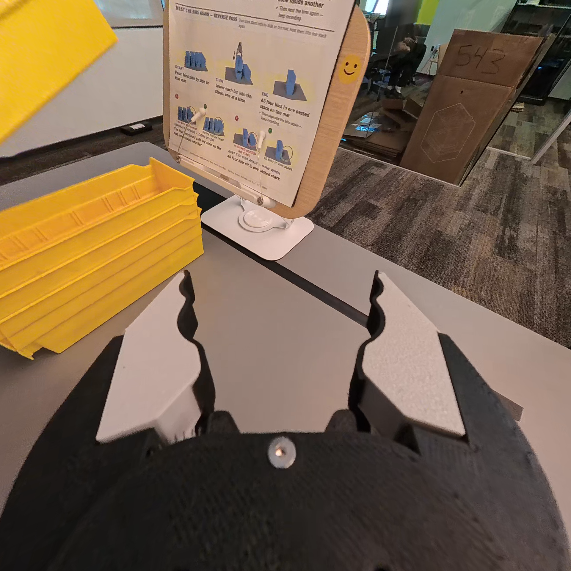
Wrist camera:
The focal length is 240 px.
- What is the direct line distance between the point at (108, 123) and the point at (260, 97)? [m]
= 3.08
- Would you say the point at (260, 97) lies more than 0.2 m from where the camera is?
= Yes
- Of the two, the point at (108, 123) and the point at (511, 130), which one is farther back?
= point at (511, 130)
